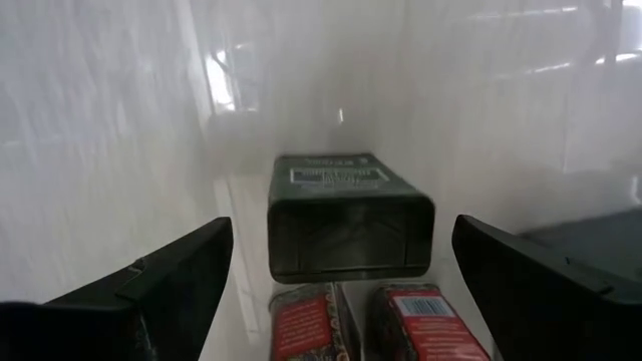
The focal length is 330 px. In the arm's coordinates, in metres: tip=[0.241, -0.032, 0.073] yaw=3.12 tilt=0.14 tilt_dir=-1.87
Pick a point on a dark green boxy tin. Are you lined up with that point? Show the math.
Dark green boxy tin: pixel (351, 217)
Going straight down, the gripper lands at: (348, 231)
Error right in the picture: about 0.001 m
Error up in the picture: about 0.005 m
Picture right, in the arm's axes = (cos(yaw), sin(yaw)) = (cos(3.12), sin(3.12)) = (-1.000, 0.022)
Picture up, in the arm's axes = (-sin(yaw), cos(yaw)) = (-0.022, -1.000)
Move = error right * picture right + error up * picture up = 0.001 * (-1.000, 0.022) + 0.005 * (-0.022, -1.000) = (-0.001, -0.005) m
New position = tip + move = (0.241, -0.032) + (-0.001, -0.005) = (0.240, -0.037) m
Length of the move = sqrt((-0.001)^2 + (-0.005)^2) = 0.005 m
Lined up (within 0.02 m)? 0.005 < 0.02, so yes
